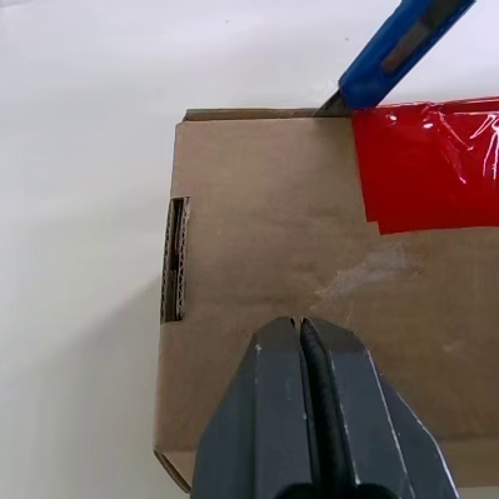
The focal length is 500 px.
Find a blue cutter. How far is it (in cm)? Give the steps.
Location: (402, 46)
Endpoints: (376, 33), (412, 67)
Size in the image = sqrt((412 - 376)**2 + (67 - 33)**2) = 50 px
Real size ~ 1.2 cm
Distance = focal length * real size / size in the image = 500 * 1.2 / 50 = 12.0 cm
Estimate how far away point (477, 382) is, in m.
0.094
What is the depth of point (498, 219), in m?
0.114
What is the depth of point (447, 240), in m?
0.112
